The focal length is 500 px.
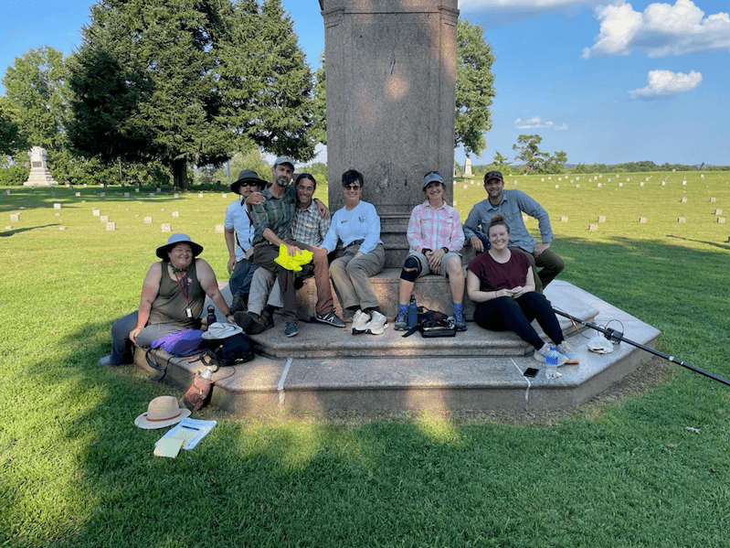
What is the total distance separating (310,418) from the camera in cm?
391

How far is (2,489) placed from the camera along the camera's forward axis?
3051mm

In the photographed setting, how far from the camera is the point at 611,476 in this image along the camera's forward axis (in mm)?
3151

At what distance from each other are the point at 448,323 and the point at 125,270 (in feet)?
23.7

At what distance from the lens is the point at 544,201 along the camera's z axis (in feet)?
89.2

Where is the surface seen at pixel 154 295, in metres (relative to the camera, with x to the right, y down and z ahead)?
(-2.02, 0.21, 4.77)

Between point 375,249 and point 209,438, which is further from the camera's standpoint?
point 375,249

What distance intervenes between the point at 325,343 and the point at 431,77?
3.23 metres

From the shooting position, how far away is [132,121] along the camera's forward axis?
104 feet

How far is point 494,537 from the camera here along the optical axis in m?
2.65

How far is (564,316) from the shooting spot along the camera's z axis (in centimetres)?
516

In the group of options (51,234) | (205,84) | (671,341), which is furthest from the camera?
(205,84)

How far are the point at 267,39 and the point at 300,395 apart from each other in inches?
1485

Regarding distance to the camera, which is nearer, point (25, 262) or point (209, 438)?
point (209, 438)

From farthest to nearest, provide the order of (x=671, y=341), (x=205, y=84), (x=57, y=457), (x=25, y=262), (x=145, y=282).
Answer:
(x=205, y=84) > (x=25, y=262) > (x=671, y=341) > (x=145, y=282) > (x=57, y=457)

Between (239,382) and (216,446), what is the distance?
65cm

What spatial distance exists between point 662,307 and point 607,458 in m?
4.66

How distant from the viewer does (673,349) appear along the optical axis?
5.42m

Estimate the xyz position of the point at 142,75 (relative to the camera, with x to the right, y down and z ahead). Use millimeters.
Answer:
(-14737, -13104, 32794)

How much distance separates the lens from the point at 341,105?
18.7ft

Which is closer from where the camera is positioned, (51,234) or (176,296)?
(176,296)

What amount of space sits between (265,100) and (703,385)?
36.1m

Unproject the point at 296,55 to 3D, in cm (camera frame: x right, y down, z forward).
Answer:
(-517, -1646, 3738)
